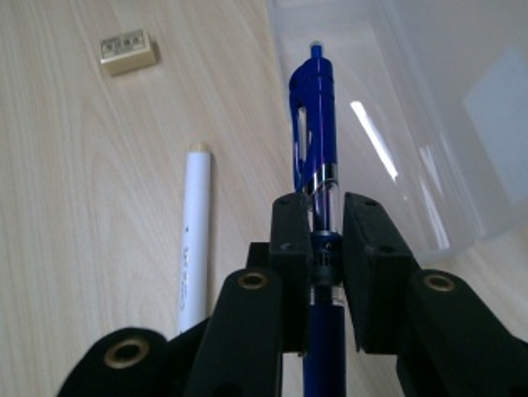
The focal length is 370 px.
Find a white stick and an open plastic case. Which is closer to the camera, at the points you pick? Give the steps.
White stick: at (194, 238), depth ≈ 17.5 cm
Open plastic case: at (512, 101), depth ≈ 14.3 cm
Comparison: 14.3 < 17.5
Answer: open plastic case
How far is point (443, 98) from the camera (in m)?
0.20
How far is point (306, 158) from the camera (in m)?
0.10
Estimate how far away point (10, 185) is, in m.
0.21
